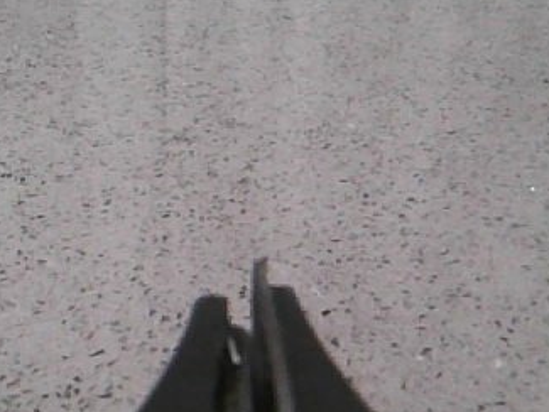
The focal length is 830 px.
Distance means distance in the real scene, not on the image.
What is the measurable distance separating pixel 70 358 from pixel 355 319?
0.08m

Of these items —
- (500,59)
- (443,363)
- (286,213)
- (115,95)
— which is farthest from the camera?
(500,59)

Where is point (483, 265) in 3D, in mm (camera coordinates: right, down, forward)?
(62, 17, 255)

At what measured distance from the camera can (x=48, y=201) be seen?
26.5 centimetres

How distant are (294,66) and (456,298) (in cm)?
15.5

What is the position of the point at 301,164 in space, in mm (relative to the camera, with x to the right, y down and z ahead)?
(10, -15, 295)

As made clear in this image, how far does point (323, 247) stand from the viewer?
0.26 metres

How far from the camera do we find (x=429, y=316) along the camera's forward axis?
23.4cm

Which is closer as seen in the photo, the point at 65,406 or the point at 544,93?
the point at 65,406

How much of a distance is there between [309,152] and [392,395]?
0.11 metres

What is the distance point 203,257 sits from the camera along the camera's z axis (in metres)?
0.25

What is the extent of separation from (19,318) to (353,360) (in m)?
0.09

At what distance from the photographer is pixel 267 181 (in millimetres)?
284

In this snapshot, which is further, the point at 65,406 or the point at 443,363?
the point at 443,363

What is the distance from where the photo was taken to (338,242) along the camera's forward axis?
0.26 meters

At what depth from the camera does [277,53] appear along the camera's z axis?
37.4cm

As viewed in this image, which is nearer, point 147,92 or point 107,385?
point 107,385

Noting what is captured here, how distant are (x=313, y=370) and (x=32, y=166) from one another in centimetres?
21.0

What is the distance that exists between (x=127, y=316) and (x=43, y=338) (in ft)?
0.07

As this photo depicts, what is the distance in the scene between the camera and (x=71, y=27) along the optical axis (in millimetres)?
382

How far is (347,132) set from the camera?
317mm

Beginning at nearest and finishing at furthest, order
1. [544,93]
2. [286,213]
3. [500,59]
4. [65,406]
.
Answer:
[65,406], [286,213], [544,93], [500,59]

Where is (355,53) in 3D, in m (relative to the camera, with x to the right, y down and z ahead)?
(0.037, -0.070, 0.380)
